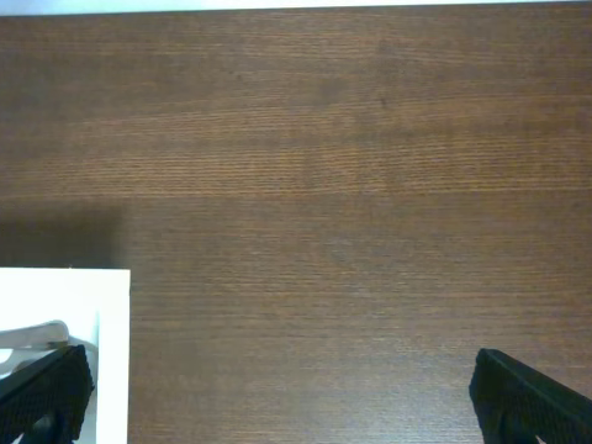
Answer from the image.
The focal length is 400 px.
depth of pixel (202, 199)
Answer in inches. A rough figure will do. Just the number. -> 12
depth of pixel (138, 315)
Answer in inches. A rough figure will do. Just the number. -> 11
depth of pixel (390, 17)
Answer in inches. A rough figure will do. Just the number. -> 13
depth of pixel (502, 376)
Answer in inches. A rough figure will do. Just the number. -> 3
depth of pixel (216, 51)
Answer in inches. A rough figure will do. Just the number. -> 12
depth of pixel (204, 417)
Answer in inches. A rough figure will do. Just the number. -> 11
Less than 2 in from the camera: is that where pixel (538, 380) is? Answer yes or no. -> no
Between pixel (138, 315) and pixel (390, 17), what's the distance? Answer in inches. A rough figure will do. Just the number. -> 12
